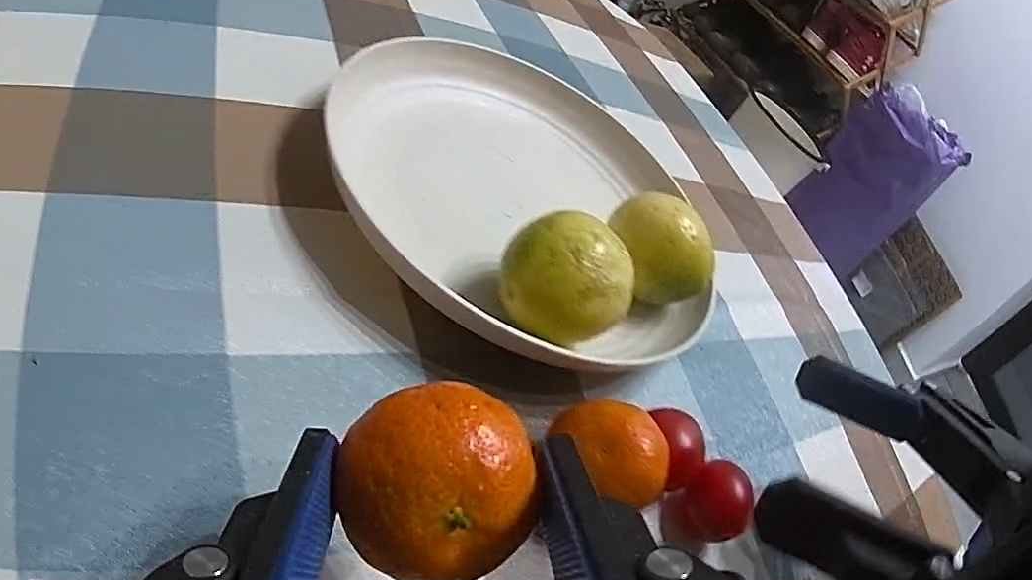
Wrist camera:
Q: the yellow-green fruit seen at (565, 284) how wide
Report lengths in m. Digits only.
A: 0.048
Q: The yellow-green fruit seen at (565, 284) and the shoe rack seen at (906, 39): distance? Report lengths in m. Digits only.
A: 1.645
